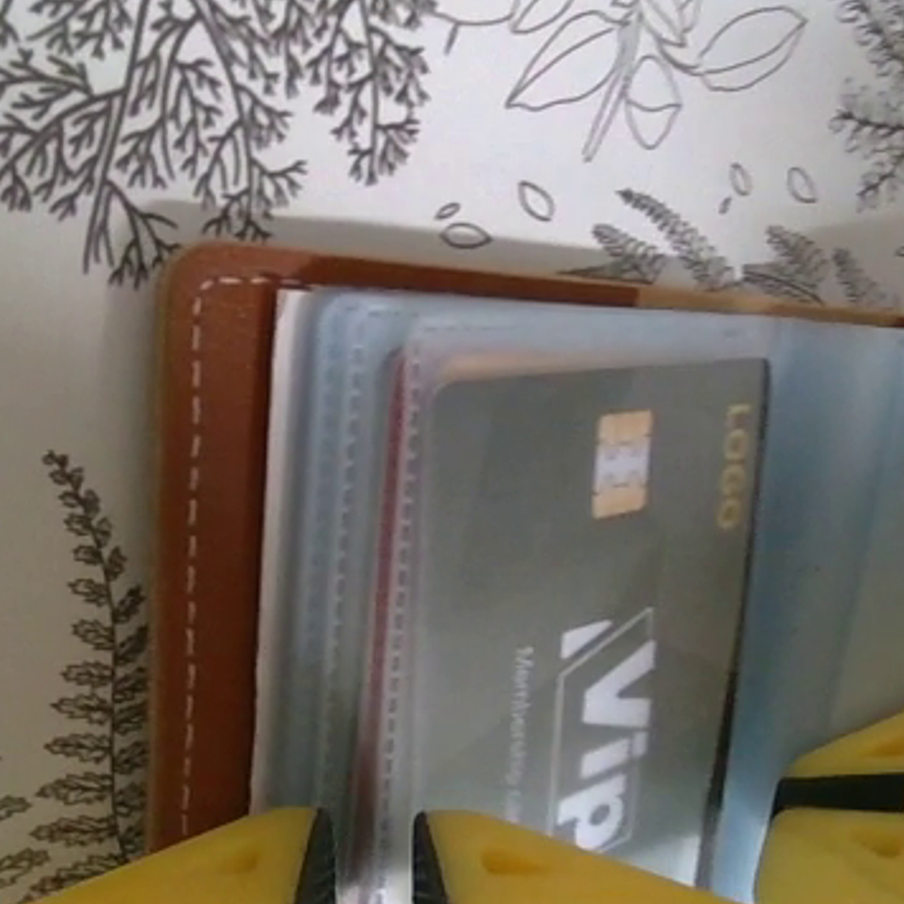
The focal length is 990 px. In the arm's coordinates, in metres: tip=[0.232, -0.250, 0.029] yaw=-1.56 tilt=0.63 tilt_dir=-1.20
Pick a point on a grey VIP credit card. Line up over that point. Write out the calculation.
Grey VIP credit card: at (577, 590)
Spot straight below the gripper: (365, 845)
Offset right in the picture ≈ 0.027 m
Offset up in the picture ≈ 0.020 m
Picture right, in the arm's axes = (cos(yaw), sin(yaw)) = (cos(-1.56), sin(-1.56)) = (0.011, -1.000)
Picture up, in the arm's axes = (-sin(yaw), cos(yaw)) = (1.000, 0.011)
Move = offset right * picture right + offset up * picture up = 0.027 * (0.011, -1.000) + 0.020 * (1.000, 0.011) = (0.020, -0.027) m
Target = tip + move = (0.232, -0.250) + (0.020, -0.027) = (0.252, -0.277) m
Length of the move = sqrt(0.020^2 + (-0.027)^2) = 0.034 m
Lined up to begin with (within 0.02 m)? 0.034 >= 0.02, so no
